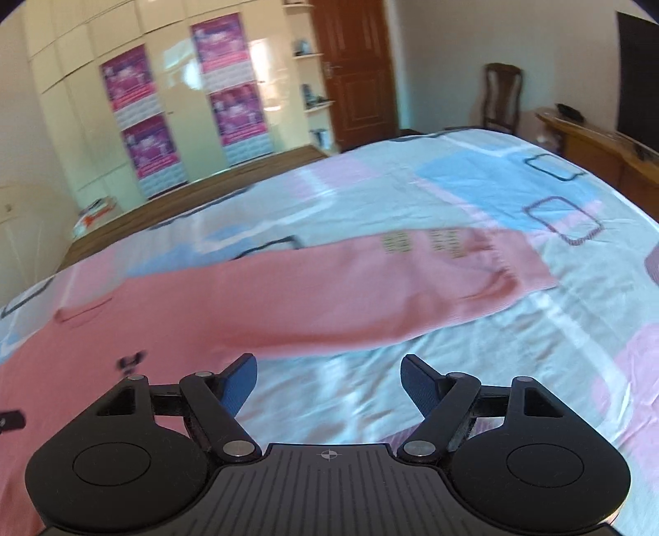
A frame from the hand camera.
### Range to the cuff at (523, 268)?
28.0 centimetres.

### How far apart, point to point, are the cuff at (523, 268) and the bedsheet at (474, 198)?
14.7 centimetres.

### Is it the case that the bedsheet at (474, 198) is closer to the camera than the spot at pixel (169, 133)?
Yes.

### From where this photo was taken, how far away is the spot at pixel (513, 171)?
42.1 centimetres.

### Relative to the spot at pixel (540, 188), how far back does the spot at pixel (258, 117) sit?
180.2 centimetres.

